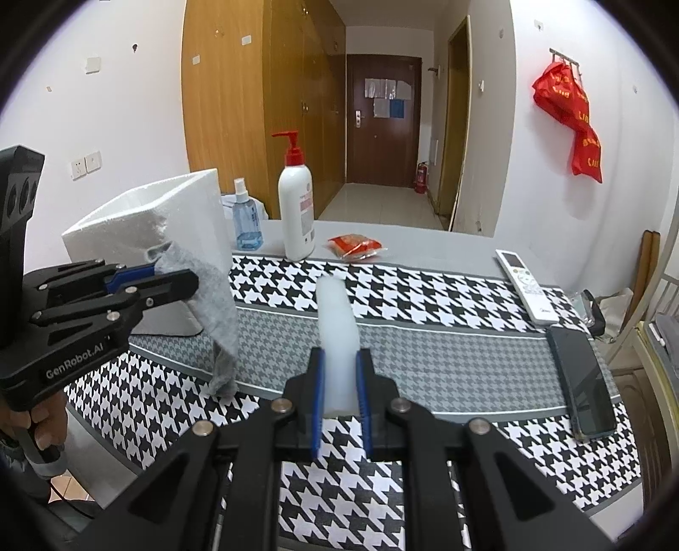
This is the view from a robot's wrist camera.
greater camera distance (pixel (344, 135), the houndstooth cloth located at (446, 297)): pixel (344, 135)
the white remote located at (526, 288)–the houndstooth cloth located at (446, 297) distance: 13.4cm
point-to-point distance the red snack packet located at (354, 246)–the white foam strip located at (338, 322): 27.5cm
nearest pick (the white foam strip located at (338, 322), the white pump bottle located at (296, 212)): the white foam strip
